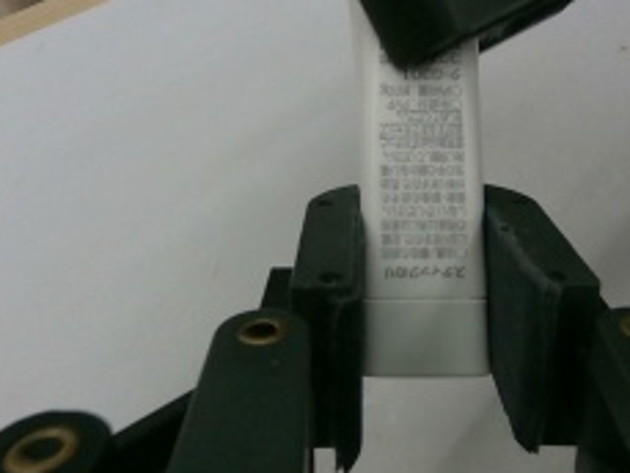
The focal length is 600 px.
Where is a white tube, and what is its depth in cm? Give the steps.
Location: (422, 158)
Edge pixels: (362, 188), (480, 184)
Span in the image = sqrt((480 - 362)^2 + (188 - 184)^2) = 118 px
True span ≈ 1.8 cm
Depth = focal length * true span / span in the image = 600 * 1.8 / 118 = 9.2 cm
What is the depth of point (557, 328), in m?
0.071
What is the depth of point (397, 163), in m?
0.091
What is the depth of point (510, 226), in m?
0.084
